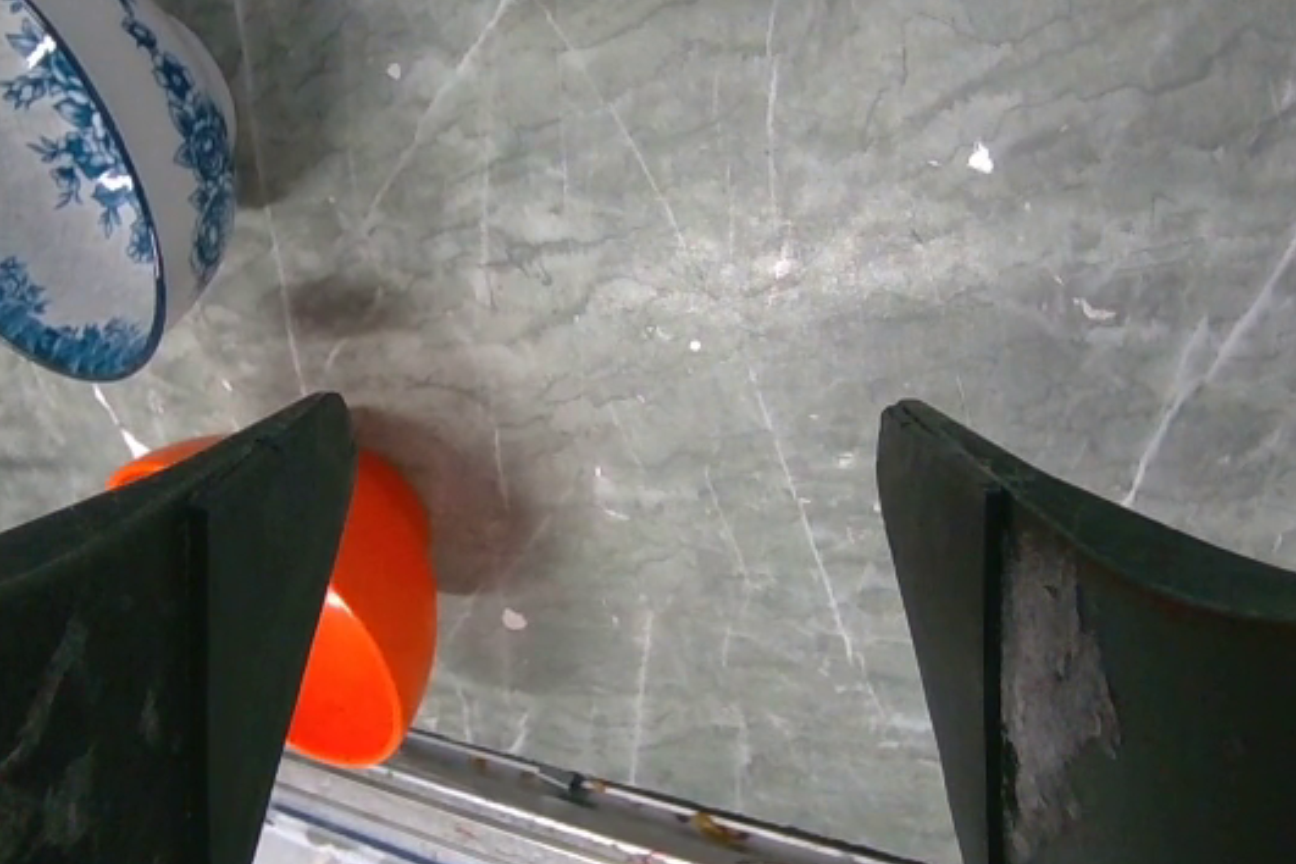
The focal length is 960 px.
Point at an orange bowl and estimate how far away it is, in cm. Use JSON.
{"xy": [374, 645], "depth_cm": 24.4}
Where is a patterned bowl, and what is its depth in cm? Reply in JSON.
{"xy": [42, 128], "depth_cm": 27.1}
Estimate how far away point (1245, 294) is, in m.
0.164
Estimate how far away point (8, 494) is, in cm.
46.5
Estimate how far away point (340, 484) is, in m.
0.141
